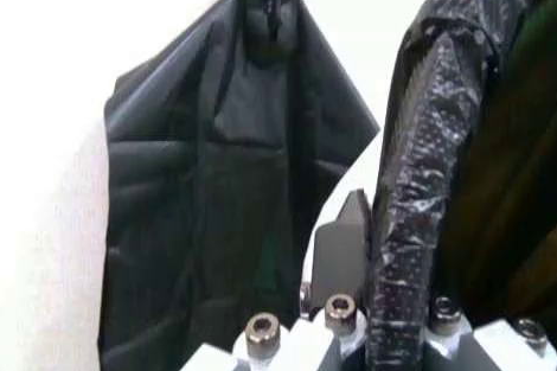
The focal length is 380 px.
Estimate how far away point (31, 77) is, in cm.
29.9
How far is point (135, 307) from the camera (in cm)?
31.7
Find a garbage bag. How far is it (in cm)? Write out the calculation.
Position in the image: (236, 129)
Edges: (109, 188), (327, 194)
Apparent span = sqrt((327 - 109)^2 + (194 - 188)^2) = 218 px
Real span: about 20.2 cm
Depth = focal length * real span / apparent span = 380 * 20.2 / 218 = 35.2 cm
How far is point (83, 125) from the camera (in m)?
0.321
